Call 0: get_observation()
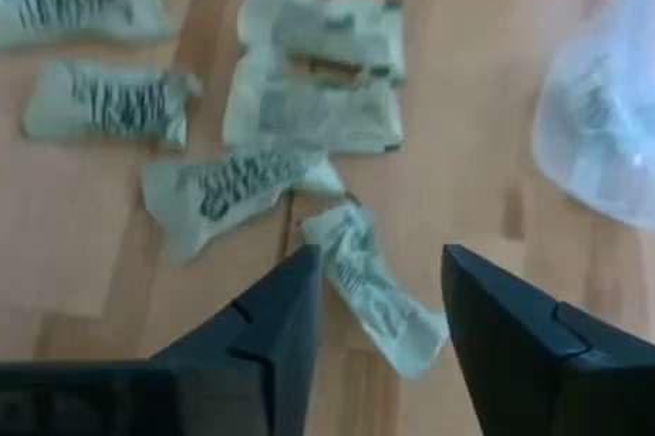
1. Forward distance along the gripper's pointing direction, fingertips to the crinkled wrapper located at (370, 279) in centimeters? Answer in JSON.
{"answer_cm": 2.2}
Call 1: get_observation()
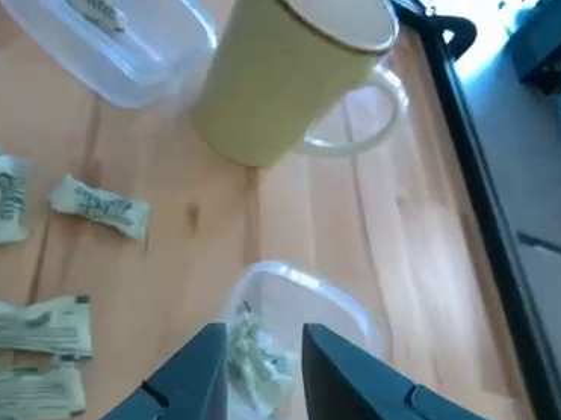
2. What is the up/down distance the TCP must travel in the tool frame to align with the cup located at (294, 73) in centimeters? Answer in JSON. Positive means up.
{"up_cm": 6.0}
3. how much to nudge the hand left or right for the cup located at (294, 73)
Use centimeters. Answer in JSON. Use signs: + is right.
{"right_cm": 2.7}
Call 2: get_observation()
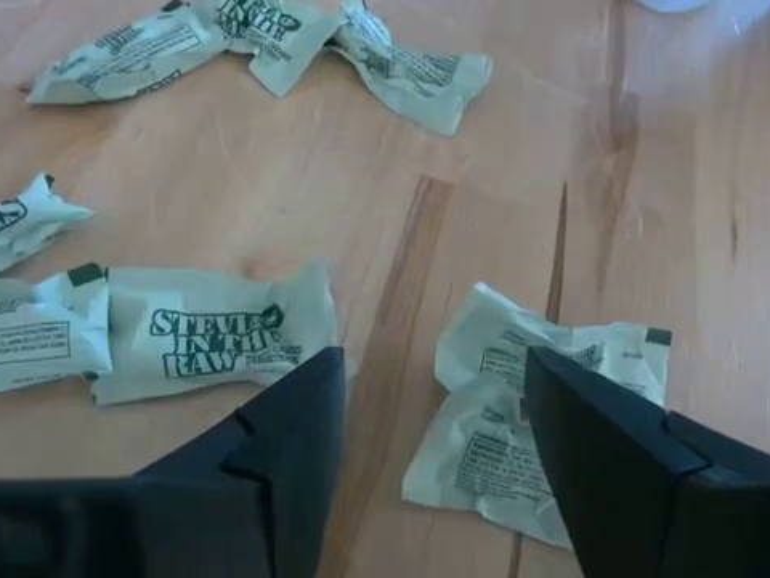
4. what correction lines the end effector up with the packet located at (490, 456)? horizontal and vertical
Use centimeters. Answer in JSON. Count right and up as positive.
{"right_cm": 0.9, "up_cm": -1.8}
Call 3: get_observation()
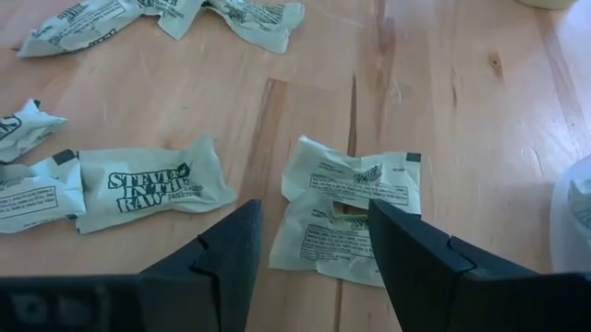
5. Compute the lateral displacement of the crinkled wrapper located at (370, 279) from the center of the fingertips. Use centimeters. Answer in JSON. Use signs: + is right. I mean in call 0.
{"right_cm": -0.4}
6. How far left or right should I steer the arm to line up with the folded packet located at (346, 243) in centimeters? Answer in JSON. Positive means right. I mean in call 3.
{"right_cm": 0.9}
